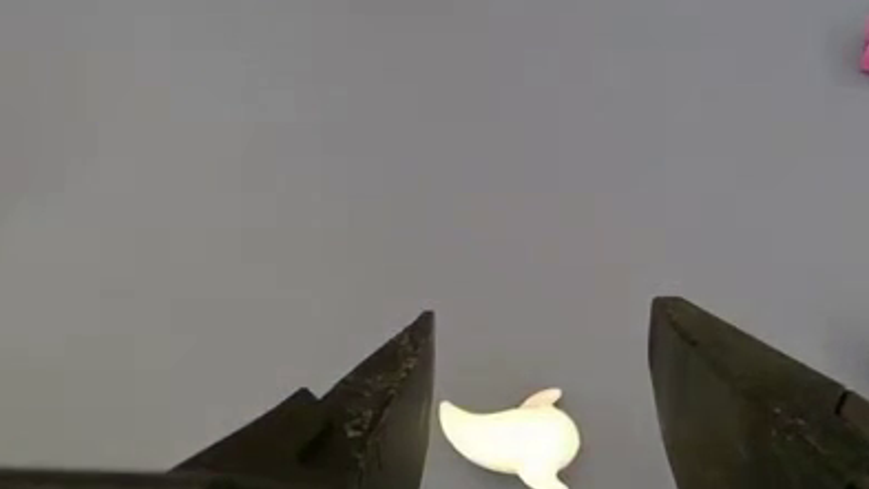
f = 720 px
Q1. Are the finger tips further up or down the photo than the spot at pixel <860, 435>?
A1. up

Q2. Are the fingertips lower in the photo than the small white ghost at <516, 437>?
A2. no

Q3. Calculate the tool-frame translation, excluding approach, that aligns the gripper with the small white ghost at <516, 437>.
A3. right 0.2 cm, down 4.1 cm

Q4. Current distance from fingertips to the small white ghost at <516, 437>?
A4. 4.9 cm

